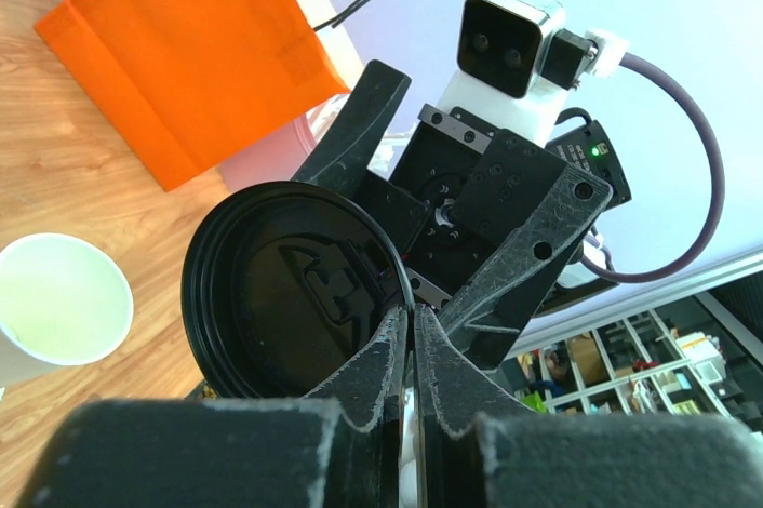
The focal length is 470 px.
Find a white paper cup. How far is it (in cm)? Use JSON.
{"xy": [41, 316], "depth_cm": 32.0}
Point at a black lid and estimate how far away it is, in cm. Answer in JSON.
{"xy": [296, 281], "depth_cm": 17.3}
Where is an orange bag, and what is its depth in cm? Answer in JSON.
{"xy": [201, 68], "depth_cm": 49.1}
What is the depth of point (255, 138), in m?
0.529
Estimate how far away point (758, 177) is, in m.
0.772
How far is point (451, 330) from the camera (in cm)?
17.2
